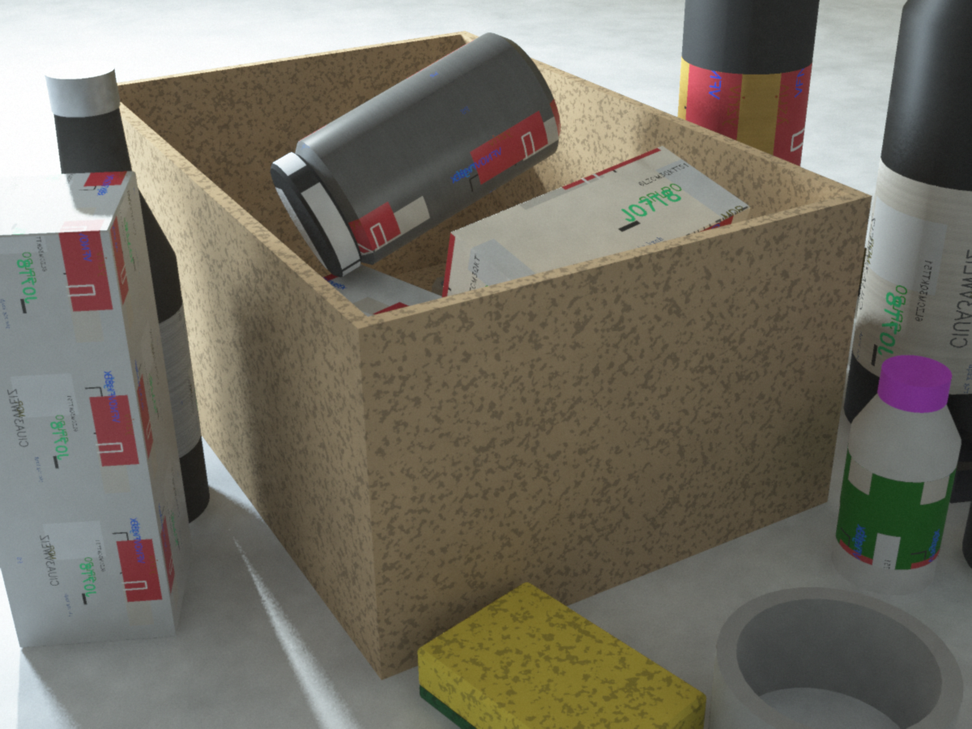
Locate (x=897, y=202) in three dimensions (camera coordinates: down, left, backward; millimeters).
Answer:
(-84, -213, -642)

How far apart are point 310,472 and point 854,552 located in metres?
0.26

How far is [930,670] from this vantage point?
0.48 metres

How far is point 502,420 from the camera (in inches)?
20.02

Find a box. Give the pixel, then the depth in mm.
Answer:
(85,419), 503 mm

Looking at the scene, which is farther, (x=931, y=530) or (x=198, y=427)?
(x=198, y=427)

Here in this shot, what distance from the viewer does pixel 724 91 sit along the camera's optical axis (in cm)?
81.7

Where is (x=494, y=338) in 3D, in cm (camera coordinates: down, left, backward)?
(-1.0, -0.3, -48.8)

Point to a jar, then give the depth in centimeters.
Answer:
(418,153), 63.2 centimeters

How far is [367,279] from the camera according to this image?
66.7 cm

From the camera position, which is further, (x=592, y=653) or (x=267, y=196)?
(x=267, y=196)

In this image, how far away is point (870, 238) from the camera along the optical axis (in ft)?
2.22

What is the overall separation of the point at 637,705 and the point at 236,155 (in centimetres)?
47.2

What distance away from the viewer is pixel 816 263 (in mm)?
568

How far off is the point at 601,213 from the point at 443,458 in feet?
0.49

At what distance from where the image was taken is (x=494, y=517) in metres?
0.53

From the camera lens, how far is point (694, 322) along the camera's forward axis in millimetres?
543

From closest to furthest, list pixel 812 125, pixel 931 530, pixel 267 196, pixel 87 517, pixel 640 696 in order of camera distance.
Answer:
pixel 640 696 < pixel 87 517 < pixel 931 530 < pixel 267 196 < pixel 812 125

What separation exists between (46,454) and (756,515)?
1.113ft
